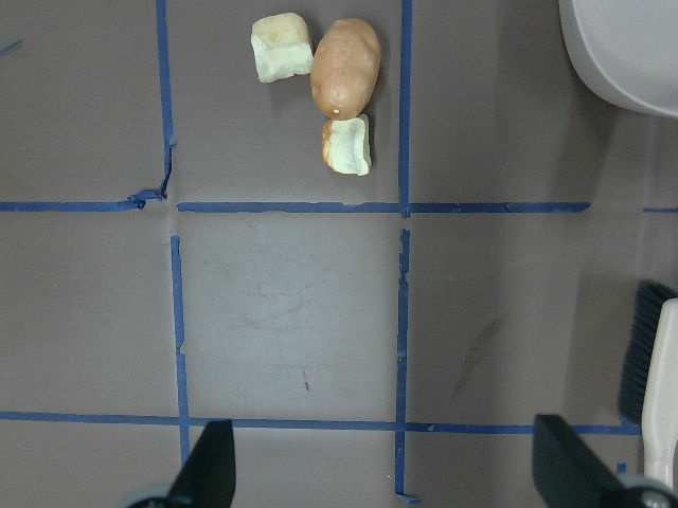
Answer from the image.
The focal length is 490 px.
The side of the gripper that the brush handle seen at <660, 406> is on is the right.
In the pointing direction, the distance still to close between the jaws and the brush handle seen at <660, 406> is 29 cm.
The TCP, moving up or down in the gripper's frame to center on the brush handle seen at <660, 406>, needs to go 12 cm down.
